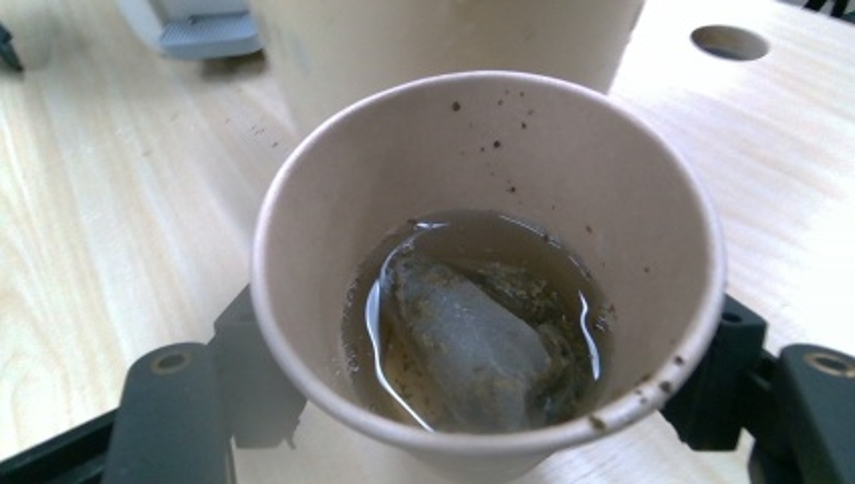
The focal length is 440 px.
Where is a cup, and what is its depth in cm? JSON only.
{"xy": [460, 136], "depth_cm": 9.7}
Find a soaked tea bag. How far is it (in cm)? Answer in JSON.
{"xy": [484, 359], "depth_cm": 8.5}
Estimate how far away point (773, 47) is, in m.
0.30
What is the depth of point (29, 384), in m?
0.17
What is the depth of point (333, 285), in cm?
9.3
